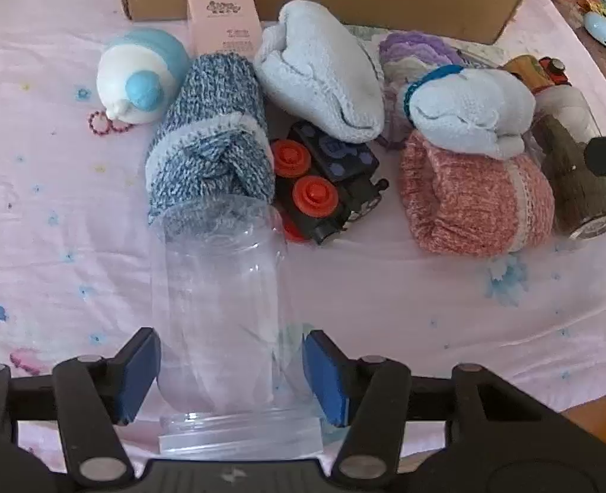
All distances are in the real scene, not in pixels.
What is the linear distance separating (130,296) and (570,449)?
0.537ft

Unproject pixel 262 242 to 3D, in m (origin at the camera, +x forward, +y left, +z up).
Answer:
(0.151, 0.014, 0.001)

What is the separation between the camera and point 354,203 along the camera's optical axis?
18.9cm

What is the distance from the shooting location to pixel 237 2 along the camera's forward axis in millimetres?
226

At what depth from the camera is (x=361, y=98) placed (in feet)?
0.58

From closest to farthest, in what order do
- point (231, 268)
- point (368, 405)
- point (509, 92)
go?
point (368, 405), point (231, 268), point (509, 92)

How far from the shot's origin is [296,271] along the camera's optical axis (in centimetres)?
19.4

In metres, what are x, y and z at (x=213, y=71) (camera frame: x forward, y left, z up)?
(0.174, 0.036, 0.074)

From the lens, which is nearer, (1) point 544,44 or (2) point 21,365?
(2) point 21,365

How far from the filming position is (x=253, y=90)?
0.576 feet

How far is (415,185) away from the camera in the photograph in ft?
0.70

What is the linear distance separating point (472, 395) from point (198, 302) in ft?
0.27

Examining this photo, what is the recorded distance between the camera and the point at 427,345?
0.19 m

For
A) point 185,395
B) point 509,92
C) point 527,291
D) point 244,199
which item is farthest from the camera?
point 527,291

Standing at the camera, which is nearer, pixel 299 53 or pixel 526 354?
pixel 299 53

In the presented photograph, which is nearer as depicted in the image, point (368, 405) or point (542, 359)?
point (368, 405)

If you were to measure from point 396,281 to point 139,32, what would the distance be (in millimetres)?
170

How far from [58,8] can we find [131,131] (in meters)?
0.14

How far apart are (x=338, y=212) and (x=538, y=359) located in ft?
0.43

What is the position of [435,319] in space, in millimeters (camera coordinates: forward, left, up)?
(200, -63, -34)

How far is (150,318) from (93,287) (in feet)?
0.09

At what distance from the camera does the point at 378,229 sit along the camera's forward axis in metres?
0.21

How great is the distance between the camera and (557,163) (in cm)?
23.3
